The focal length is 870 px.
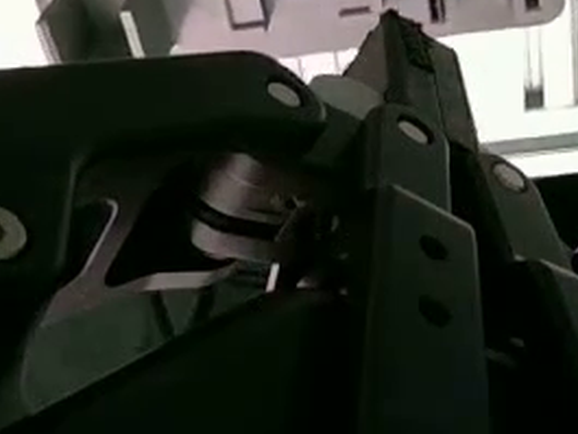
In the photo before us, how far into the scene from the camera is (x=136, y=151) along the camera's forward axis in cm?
9.5

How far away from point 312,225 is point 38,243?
44 millimetres

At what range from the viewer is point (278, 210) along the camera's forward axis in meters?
0.114

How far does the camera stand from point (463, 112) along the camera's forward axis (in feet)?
0.461

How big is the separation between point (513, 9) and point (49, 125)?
26.0 cm

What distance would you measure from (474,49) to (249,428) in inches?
12.18

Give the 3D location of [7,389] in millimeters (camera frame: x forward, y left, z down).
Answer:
(79, 24, 15)

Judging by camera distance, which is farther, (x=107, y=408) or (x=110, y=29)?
(x=110, y=29)

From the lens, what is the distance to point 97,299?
101 millimetres

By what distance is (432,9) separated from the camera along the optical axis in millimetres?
318

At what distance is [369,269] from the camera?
0.087 meters

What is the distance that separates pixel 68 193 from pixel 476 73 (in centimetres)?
30.5

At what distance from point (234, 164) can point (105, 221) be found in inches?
0.68

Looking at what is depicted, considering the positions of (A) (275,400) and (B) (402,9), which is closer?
(A) (275,400)

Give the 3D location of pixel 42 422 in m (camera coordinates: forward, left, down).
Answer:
(0.067, 0.018, 0.015)

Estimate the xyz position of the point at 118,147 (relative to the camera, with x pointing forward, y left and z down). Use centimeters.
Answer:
(9.3, 1.8, -0.8)

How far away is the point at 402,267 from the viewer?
3.49 inches

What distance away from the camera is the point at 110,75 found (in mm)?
100

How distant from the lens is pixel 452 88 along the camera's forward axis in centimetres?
14.6

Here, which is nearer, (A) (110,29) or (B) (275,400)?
(B) (275,400)
